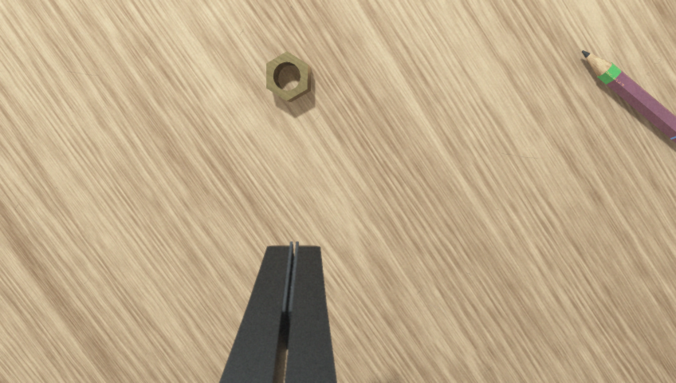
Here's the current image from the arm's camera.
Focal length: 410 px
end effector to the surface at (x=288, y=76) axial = 0.118 metres
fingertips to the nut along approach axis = 0.113 metres
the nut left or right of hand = left
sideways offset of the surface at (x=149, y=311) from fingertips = left: 0.092 metres
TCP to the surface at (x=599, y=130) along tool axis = 0.093 metres
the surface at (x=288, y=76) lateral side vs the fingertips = left
